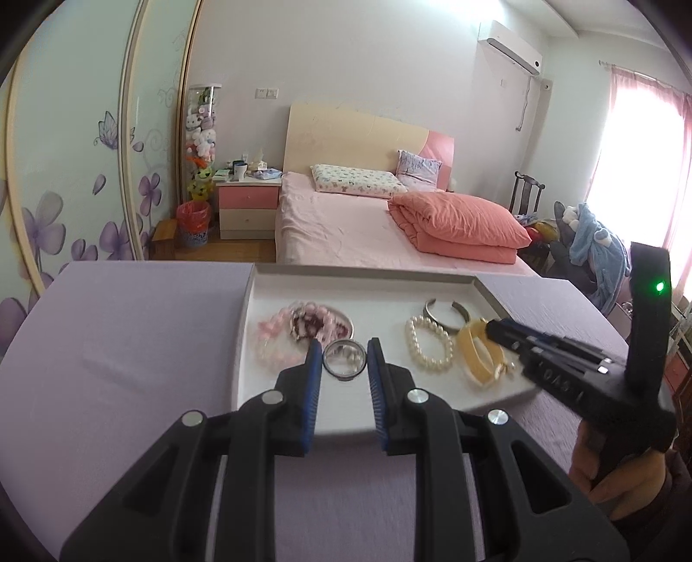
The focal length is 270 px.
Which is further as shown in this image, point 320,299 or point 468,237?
point 468,237

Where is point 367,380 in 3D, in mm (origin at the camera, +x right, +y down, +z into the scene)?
(21, 92, 235)

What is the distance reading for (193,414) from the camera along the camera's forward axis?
0.062 m

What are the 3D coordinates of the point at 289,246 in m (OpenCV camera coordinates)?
(-0.232, -0.151, 1.101)

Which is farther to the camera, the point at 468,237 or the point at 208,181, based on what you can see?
the point at 208,181

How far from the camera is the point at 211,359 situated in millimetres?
220

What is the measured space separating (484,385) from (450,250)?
3.429 feet

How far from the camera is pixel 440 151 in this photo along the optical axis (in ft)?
6.807

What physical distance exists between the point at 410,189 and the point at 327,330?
1.846 metres

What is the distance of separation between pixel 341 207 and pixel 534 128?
265.2 centimetres

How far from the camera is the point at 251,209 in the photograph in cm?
174.5

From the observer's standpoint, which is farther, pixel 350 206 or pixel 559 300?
pixel 350 206

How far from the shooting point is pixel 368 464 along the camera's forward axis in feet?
0.549

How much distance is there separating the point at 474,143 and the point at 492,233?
1619 millimetres

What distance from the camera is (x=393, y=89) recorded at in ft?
5.735

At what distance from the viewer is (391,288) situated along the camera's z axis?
0.354 meters

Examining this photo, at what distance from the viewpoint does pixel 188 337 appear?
23.4 centimetres

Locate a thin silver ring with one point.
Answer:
[344,365]
